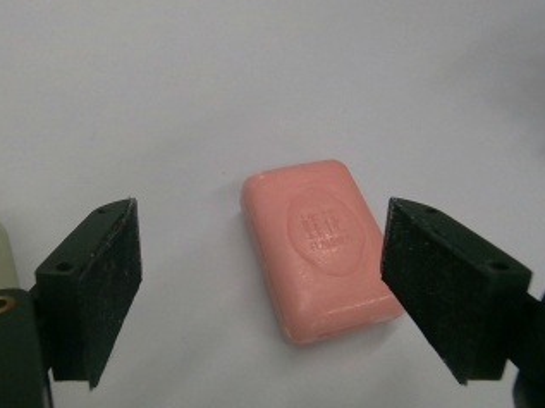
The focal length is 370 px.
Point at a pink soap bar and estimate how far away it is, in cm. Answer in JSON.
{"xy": [313, 226], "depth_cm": 15.9}
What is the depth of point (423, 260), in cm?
8.3
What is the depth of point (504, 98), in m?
0.250
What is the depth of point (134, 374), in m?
0.151
